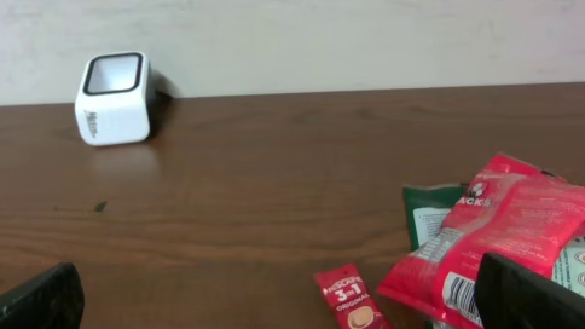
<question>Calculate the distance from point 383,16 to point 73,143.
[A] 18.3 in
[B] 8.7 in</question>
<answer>A</answer>
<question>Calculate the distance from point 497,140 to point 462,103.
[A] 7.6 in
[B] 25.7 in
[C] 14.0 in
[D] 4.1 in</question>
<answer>D</answer>
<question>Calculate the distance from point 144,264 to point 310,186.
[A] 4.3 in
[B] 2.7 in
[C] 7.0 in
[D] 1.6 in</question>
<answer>C</answer>
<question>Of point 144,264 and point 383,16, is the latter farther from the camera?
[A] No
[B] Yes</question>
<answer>B</answer>
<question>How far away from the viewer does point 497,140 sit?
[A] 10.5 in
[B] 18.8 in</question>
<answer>B</answer>
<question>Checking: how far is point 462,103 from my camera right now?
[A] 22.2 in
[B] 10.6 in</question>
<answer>A</answer>
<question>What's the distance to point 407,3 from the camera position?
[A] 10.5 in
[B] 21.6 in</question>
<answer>B</answer>
